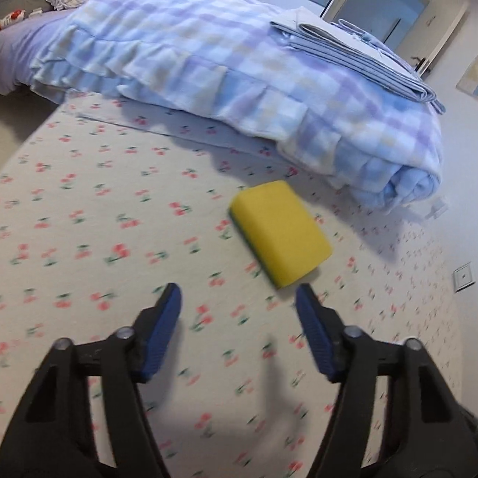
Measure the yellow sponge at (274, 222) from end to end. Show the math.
Actual span ≈ 8.5 cm
Edge pixels: (251, 187), (308, 273)
Span in pixels = √((308 − 251)² + (273 − 187)²) = 103 px
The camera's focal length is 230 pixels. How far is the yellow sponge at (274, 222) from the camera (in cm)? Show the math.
Depth = focal length × actual span / span in pixels = 230 × 8.5 / 103 = 19.0 cm
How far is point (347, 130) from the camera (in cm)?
20.2
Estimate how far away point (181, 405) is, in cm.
11.0
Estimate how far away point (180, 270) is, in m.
0.161
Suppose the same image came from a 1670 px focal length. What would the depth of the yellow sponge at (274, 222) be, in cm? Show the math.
Depth = focal length × actual span / span in pixels = 1670 × 8.5 / 103 = 137.8 cm
